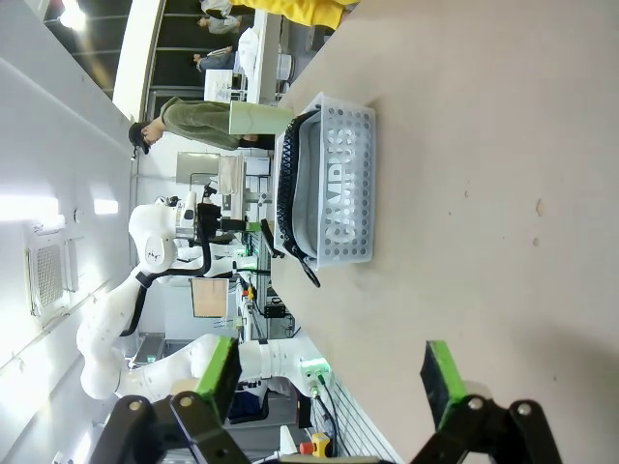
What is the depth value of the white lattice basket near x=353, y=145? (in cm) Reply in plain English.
Measured from the camera, the white lattice basket near x=353, y=145 is 42.1cm away.
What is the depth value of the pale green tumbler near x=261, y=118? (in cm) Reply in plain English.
Measured from the camera, the pale green tumbler near x=261, y=118 is 83.8cm away.
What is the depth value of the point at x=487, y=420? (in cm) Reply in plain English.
Measured from the camera, the point at x=487, y=420 is 8.9cm away.
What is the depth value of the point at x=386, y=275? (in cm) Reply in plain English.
Measured from the camera, the point at x=386, y=275 is 40.2cm away.
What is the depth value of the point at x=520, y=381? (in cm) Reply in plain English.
Measured from the camera, the point at x=520, y=381 is 19.8cm away.
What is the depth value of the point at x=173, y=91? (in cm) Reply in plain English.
Measured from the camera, the point at x=173, y=91 is 452.2cm away.
